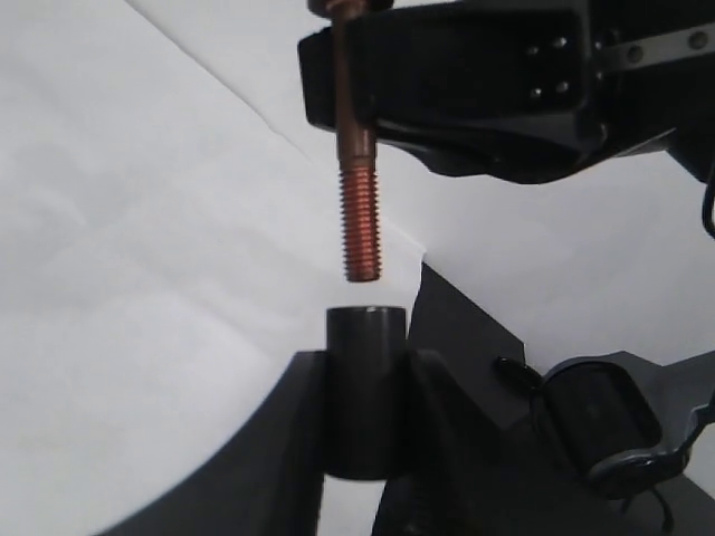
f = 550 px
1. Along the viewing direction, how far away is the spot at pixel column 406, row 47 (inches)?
5.4 in
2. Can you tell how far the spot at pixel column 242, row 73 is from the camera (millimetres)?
717 mm
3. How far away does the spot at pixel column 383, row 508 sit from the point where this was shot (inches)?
16.2 in
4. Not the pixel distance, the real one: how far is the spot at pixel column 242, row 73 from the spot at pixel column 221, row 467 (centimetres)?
70.3 cm
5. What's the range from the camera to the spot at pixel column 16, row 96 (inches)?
18.6 in
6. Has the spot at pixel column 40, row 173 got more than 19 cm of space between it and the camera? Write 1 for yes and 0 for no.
1
